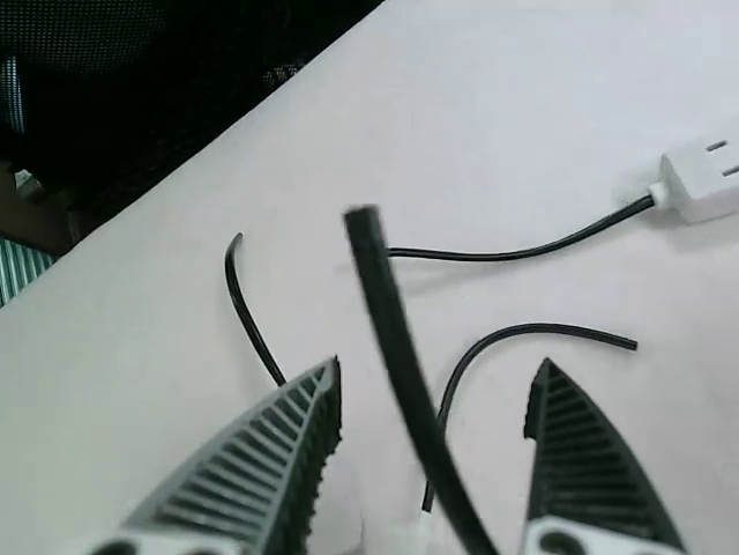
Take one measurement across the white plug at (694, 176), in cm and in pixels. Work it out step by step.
True size ≈ 3.1 cm
Edges: (694, 140), (694, 221)
Apparent size = 221 − 140 = 81 px
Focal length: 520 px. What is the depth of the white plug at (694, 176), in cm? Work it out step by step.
Depth = focal length × true size / apparent size = 520 × 3.1 / 81 = 19.9 cm
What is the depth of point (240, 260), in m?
0.27
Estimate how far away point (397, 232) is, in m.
0.24
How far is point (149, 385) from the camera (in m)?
0.26
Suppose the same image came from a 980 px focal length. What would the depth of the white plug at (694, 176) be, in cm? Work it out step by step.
Depth = focal length × true size / apparent size = 980 × 3.1 / 81 = 37.5 cm
